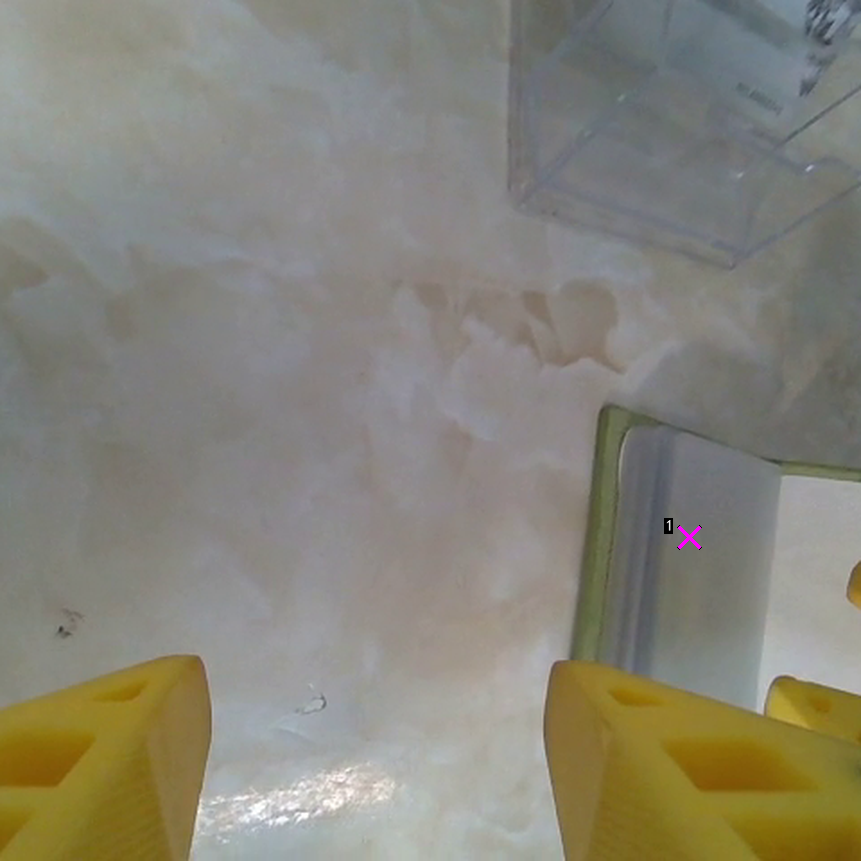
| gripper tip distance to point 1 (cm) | 17 |
